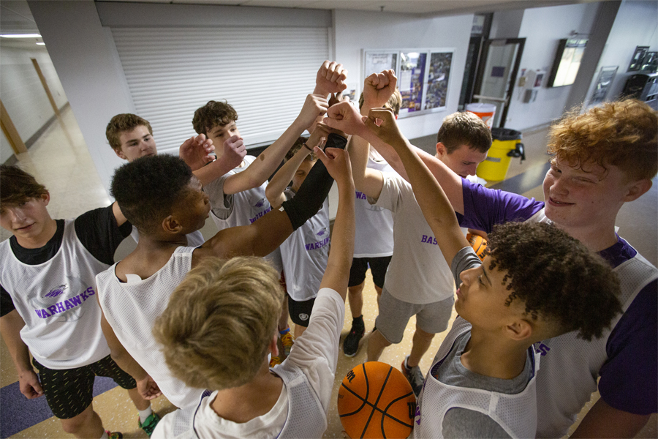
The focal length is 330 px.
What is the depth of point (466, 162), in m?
1.301
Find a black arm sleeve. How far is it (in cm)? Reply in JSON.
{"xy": [313, 189], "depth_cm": 99.7}
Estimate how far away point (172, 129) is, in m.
2.745
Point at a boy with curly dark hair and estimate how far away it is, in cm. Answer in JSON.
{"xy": [170, 254], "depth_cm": 85.3}
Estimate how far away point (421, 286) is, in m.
1.222
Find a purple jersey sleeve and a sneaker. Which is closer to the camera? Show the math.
Purple jersey sleeve: pixel (493, 207), depth ≈ 96.5 cm
Sneaker: pixel (354, 336), depth ≈ 168.9 cm
Depths: 96.5 < 168.9
Answer: purple jersey sleeve
